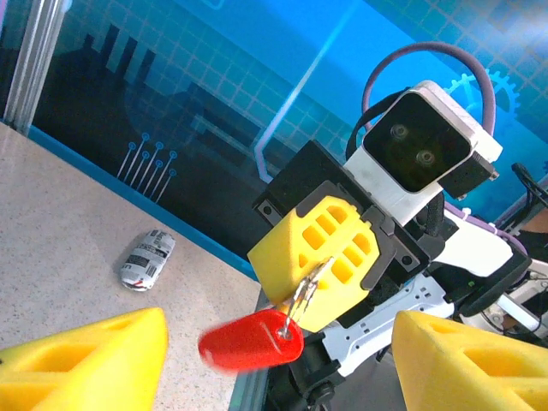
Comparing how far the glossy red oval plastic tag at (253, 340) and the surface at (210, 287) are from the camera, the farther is the surface at (210, 287).
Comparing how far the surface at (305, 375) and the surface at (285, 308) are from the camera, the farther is the surface at (305, 375).
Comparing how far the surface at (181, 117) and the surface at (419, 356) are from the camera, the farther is the surface at (181, 117).
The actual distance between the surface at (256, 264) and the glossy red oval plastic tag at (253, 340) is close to 1.7 in.
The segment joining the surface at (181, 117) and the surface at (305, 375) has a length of 22.0 in.
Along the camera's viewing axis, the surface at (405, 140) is 6.4 in out.
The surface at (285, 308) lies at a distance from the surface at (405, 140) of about 4.0 in.
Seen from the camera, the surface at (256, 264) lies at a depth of 6.0 in.
